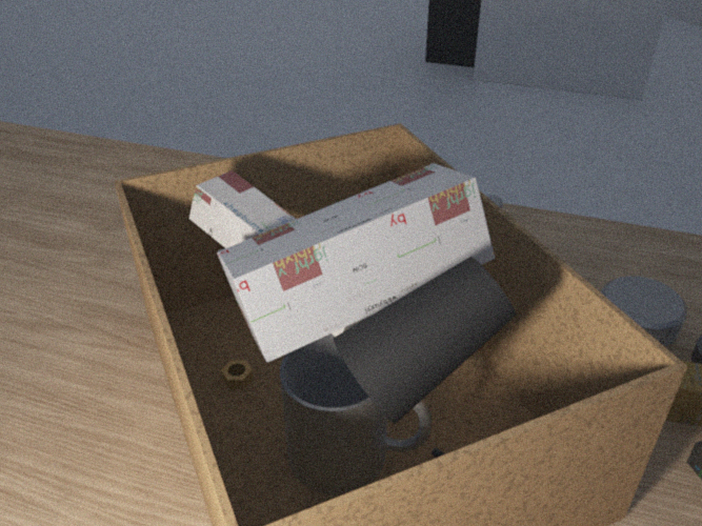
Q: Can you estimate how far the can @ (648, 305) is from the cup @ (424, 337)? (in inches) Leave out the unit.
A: 14.1
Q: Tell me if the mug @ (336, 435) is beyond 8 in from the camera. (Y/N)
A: Y
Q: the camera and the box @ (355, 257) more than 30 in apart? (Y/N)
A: N
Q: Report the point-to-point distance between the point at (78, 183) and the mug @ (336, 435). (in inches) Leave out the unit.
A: 25.3
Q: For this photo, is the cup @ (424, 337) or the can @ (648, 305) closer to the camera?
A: cup
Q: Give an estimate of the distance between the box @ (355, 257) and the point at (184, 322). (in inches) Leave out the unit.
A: 11.9
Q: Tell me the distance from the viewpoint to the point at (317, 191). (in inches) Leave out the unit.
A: 28.4
